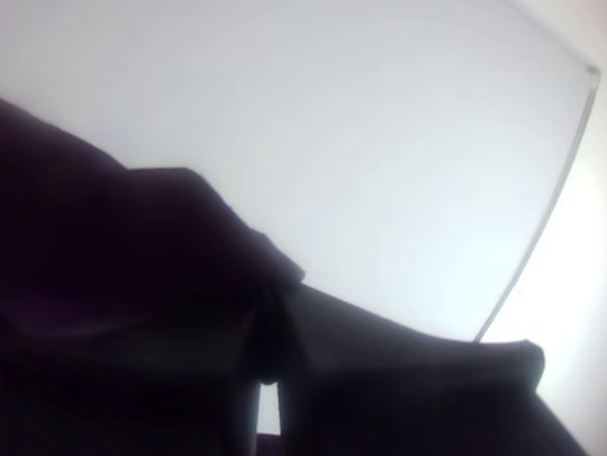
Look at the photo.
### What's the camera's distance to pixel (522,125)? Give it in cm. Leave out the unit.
76.6

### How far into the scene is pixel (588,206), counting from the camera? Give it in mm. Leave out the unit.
804

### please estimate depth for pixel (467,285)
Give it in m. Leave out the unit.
0.840

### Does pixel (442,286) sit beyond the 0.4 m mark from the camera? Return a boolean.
true

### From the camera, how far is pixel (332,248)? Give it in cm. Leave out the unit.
81.5

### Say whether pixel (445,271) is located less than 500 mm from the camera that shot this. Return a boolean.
false

